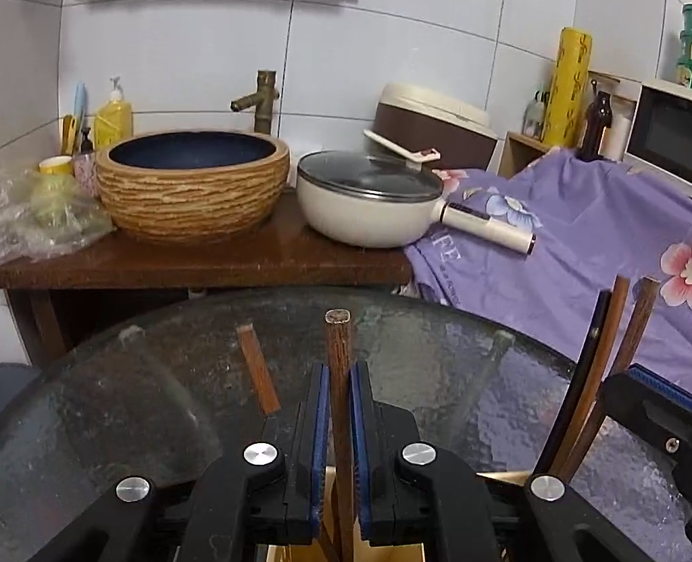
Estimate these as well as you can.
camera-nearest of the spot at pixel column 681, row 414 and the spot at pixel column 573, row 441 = The spot at pixel column 681, row 414
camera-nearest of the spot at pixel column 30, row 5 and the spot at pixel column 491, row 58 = The spot at pixel column 30, row 5
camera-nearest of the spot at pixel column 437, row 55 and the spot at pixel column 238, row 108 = The spot at pixel column 238, row 108
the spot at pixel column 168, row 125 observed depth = 91.7 centimetres
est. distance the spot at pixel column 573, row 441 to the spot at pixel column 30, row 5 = 106.2 centimetres
